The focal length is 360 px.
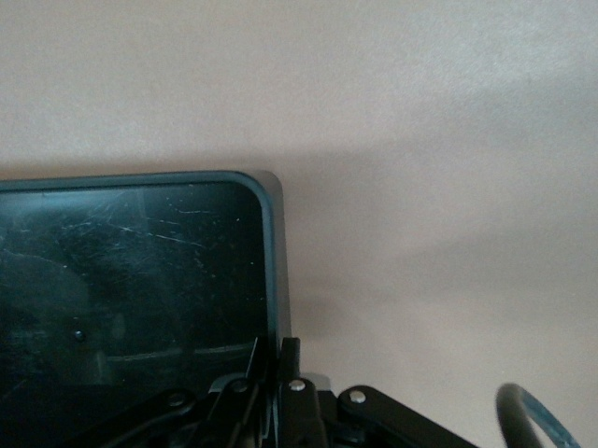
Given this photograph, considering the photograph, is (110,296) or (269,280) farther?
(110,296)

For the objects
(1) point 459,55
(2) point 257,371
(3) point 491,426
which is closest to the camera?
(2) point 257,371

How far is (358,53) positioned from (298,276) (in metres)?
0.136

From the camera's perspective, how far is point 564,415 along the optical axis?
0.802 feet

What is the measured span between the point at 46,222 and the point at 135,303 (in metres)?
0.065

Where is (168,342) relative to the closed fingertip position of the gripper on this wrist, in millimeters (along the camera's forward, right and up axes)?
(49, -67, -9)

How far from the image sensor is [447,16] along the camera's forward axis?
0.636 feet

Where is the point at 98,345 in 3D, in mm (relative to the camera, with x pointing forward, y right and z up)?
(218, -124, -73)

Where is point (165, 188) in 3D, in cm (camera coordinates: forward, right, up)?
(19.2, -7.2, 2.0)

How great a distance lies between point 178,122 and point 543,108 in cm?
20.9

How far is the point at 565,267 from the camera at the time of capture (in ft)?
0.728

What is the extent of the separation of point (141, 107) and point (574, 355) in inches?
12.41

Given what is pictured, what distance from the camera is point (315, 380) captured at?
9.46 inches

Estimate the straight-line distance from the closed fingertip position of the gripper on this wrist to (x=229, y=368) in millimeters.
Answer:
65

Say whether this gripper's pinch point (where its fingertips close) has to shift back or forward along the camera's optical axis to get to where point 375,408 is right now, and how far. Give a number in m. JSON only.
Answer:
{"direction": "back", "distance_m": 0.060}

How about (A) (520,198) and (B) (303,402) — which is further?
(A) (520,198)

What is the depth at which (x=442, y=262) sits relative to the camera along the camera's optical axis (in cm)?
22.6

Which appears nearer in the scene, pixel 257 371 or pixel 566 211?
pixel 257 371

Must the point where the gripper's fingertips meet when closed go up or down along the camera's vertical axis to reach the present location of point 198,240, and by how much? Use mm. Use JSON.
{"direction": "up", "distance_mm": 52}

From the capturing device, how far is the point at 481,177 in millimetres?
212

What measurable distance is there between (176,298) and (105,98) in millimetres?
125

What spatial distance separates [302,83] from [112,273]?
153 millimetres

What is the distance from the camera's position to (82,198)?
0.632 ft

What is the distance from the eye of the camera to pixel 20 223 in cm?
19.7

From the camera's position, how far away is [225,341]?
211 mm

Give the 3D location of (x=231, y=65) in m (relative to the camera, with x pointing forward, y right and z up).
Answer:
(0.206, -0.040, 0.091)

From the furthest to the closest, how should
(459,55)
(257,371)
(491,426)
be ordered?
(491,426)
(459,55)
(257,371)
